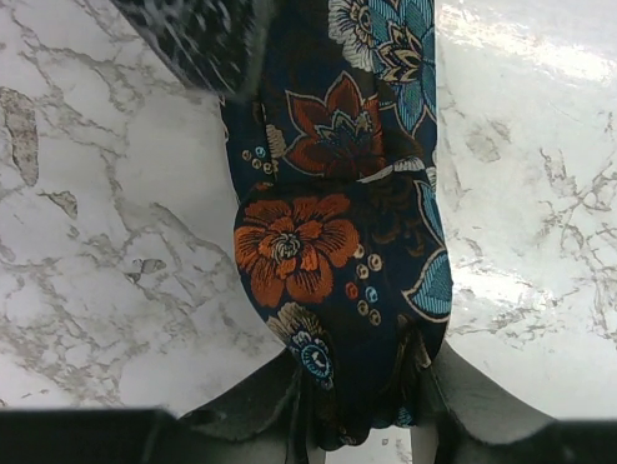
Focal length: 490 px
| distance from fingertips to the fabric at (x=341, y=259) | 5 cm |
